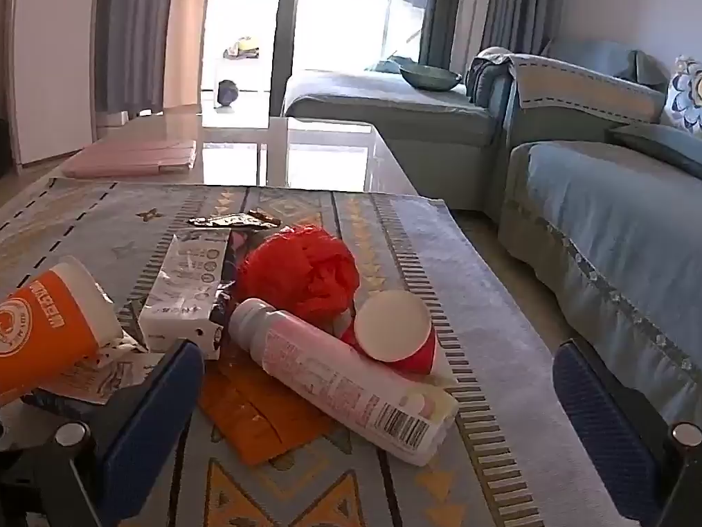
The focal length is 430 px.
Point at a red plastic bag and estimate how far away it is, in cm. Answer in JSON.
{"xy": [305, 273], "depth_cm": 35.8}
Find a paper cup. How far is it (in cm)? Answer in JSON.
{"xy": [55, 323], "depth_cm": 19.4}
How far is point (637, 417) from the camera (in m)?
0.071
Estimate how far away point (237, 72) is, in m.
3.212
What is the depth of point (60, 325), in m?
0.195
